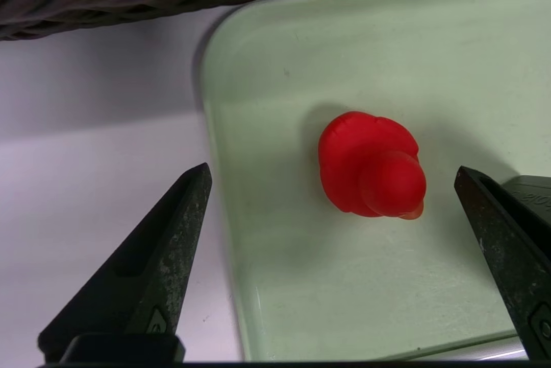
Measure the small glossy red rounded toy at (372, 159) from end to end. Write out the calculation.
Actual span ≈ 4.5 cm
Edge pixels: (369, 217), (375, 116)
Span in pixels = sqrt((375 - 369)^2 + (217 - 116)^2) = 101 px
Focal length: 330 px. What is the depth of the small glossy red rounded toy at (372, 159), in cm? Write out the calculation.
Depth = focal length * actual span / span in pixels = 330 * 4.5 / 101 = 14.7 cm
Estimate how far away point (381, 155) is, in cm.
13.4
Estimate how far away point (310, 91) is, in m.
0.162
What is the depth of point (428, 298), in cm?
17.2
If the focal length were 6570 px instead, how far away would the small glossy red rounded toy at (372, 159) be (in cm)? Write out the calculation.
Depth = focal length * actual span / span in pixels = 6570 * 4.5 / 101 = 292.7 cm
